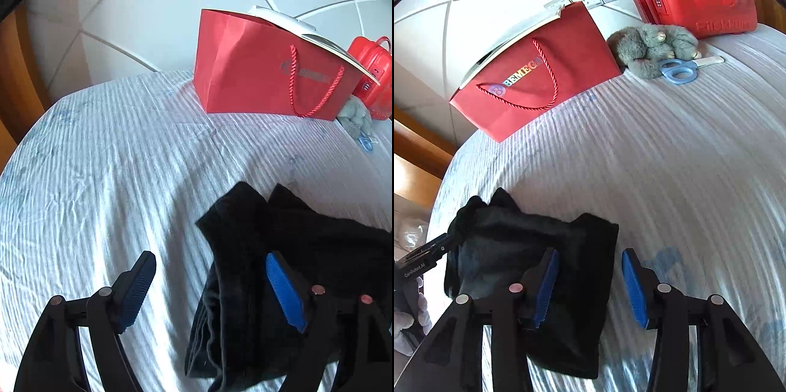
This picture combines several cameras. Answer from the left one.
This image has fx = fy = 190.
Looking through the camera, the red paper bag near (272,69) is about 19.2cm away.
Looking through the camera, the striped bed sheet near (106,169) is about 20.4cm away.
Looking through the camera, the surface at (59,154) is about 21.5cm away.
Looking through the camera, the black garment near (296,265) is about 13.8cm away.
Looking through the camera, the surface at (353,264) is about 13.7cm away.
